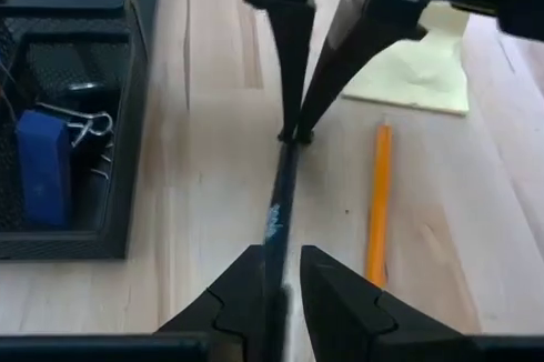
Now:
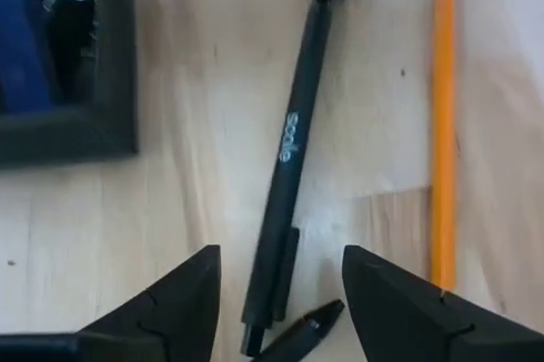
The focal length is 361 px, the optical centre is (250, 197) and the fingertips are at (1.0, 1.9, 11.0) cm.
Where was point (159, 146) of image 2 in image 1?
[143, 250]
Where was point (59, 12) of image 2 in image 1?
[81, 144]
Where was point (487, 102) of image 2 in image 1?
[412, 242]
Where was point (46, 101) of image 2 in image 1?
[59, 212]
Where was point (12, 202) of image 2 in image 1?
[14, 286]
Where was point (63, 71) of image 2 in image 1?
[76, 187]
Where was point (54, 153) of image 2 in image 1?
[57, 253]
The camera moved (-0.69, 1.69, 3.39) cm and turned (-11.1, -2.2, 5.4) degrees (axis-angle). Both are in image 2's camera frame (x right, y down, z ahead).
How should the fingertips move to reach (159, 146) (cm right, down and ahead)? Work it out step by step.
Match in image 1: (143, 250)
Lens distortion: small
Corrected for the turn = (143, 250) rotated by (11.1, 2.2, -5.4) degrees = (161, 189)
Shift in y = 189 - 146 = 43 px
Pixels from centre = 189 - 197 = -8 px
Depth = (focal length * move down - pixels from centre * move ahead) / shift = (361 * 1.69 - (-8) * 3.39) / 43 = (610.09 - (-27.12)) / 43 = 637.21 / 43 = 14.8 cm
Right of the camera = (x - centre x) * depth / focal length = (159 - 250) * 14.8 / 361 = -3.7 cm
Down from the camera = (y - centre y) * depth / focal length = (146 - 197) * 14.8 / 361 = -2.1 cm
From the fingertips = (right, down, depth) - fingertips = (-3.7, -2.1, 14.8) - (1.0, 1.9, 11.0) = (-4.7, -4.0, 3.8) cm
Between the fingers? no
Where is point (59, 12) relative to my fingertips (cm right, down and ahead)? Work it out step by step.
Match in image 1: (81, 144)
Lens distortion: small
Corrected for the turn = (81, 144) rotated by (11.1, 2.2, -5.4) degrees = (83, 88)
Shift in y = 88 - 12 = 76 px
Pixels from centre = 88 - 197 = -109 px
Depth = (focal length * move down - pixels from centre * move ahead) / shift = (361 * 1.69 - (-109) * 3.39) / 76 = (610.09 - (-369.51)) / 76 = 979.6 / 76 = 12.9 cm
Right of the camera = (x - centre x) * depth / focal length = (59 - 250) * 12.9 / 361 = -6.8 cm
Down from the camera = (y - centre y) * depth / focal length = (12 - 197) * 12.9 / 361 = -6.6 cm
From the fingertips = (right, down, depth) - fingertips = (-6.8, -6.6, 12.9) - (1.0, 1.9, 11.0) = (-7.8, -8.5, 1.9) cm
Between the fingers? no
